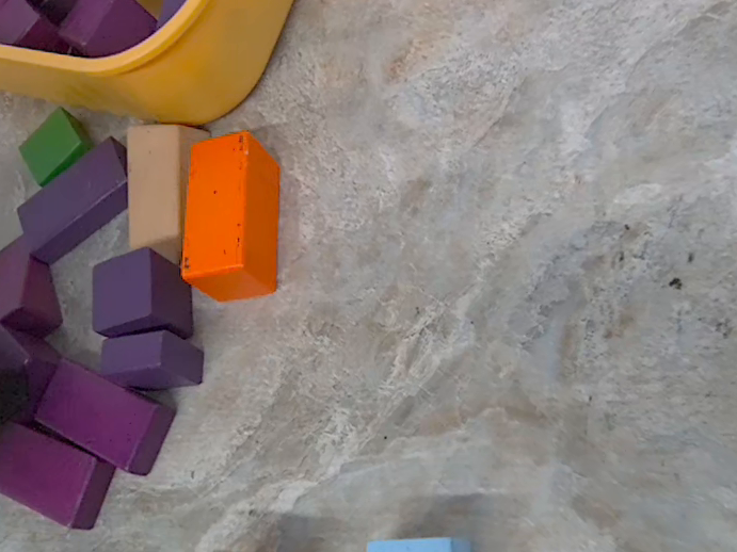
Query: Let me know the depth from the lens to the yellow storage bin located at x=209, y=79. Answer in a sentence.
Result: The z-distance from the camera to the yellow storage bin located at x=209, y=79 is 13.9 in.
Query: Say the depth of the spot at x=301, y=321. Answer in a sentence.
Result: Relative to the camera, the spot at x=301, y=321 sits at a depth of 13.2 in.
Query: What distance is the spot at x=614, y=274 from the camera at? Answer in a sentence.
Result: The camera is separated from the spot at x=614, y=274 by 11.5 in.
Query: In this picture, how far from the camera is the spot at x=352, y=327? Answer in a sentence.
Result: The spot at x=352, y=327 sits 12.8 in from the camera.
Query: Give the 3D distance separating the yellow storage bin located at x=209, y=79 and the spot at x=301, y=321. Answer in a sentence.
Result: Measured point to point, the yellow storage bin located at x=209, y=79 and the spot at x=301, y=321 are 4.5 in apart.
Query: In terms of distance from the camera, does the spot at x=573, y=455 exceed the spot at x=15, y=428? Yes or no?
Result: no
